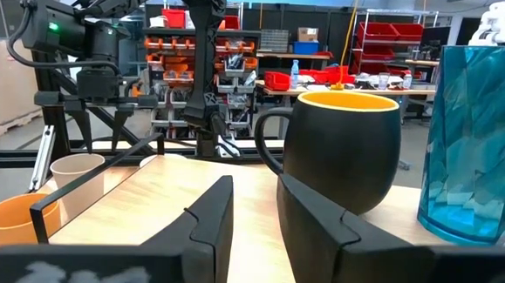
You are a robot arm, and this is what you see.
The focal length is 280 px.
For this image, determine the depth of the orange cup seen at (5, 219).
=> 35.7 cm
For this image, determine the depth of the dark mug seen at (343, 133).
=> 22.1 cm
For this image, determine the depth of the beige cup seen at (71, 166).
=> 46.0 cm
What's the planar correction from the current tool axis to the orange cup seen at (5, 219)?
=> 29.5 cm to the left and 16.9 cm down
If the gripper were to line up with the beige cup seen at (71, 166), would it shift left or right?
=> left
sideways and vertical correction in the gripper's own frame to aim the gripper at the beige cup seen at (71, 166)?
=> 26.6 cm to the left and 15.1 cm down
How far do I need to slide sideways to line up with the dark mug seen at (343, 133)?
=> 8.0 cm to the right
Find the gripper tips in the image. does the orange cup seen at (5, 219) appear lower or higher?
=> lower
